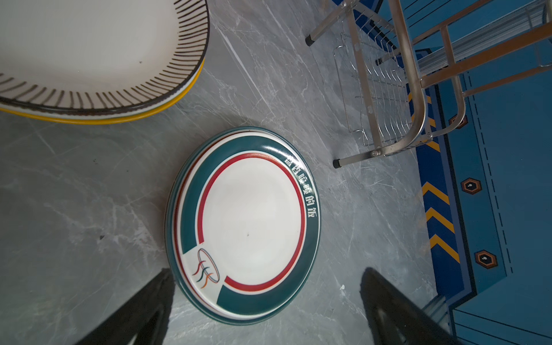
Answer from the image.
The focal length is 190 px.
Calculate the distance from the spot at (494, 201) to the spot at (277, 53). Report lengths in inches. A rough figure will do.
around 29 inches

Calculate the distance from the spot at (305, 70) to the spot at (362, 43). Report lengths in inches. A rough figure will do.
around 12 inches

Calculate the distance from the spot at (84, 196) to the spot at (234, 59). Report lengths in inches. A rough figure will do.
around 9 inches

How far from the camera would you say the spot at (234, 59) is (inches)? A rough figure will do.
around 10 inches

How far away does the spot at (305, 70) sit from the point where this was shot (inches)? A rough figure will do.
around 14 inches

